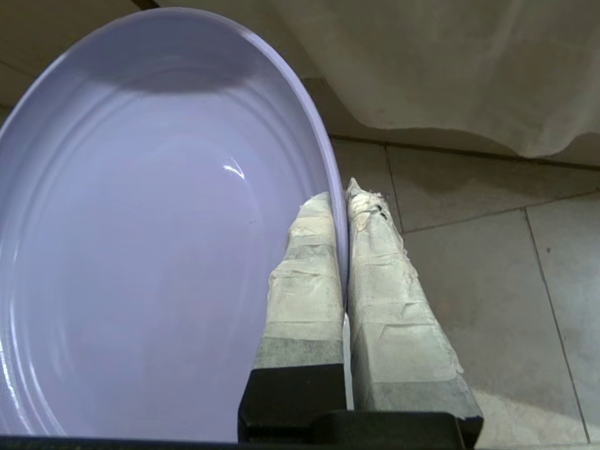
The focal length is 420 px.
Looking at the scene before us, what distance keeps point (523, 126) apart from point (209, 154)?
32.7 centimetres

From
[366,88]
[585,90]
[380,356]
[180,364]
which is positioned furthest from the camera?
[366,88]

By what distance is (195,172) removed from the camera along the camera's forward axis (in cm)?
17.8

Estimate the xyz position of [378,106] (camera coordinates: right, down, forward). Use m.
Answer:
(0.078, -0.118, 0.410)

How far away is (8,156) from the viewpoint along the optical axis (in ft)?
0.651

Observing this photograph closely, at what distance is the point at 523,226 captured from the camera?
2.032 ft

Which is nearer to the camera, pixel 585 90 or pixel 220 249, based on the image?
pixel 220 249

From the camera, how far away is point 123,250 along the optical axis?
188 millimetres

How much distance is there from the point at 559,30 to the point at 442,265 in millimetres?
427

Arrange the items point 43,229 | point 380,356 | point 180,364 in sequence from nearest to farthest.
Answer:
1. point 380,356
2. point 180,364
3. point 43,229

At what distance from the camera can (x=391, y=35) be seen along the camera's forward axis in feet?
1.077

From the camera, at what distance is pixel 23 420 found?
0.587 ft

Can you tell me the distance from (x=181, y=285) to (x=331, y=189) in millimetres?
87

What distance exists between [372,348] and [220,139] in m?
0.120

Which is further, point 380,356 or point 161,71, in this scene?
point 161,71

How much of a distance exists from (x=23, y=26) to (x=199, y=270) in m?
0.471

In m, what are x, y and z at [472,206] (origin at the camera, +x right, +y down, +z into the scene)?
(0.273, -0.029, 0.651)

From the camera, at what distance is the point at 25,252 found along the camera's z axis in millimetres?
204

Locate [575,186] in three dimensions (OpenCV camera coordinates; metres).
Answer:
(0.406, -0.057, 0.599)

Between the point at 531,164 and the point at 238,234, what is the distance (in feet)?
1.975

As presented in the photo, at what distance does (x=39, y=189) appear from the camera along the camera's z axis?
0.206 meters

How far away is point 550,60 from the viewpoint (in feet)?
1.004

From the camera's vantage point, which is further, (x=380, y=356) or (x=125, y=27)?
(x=125, y=27)
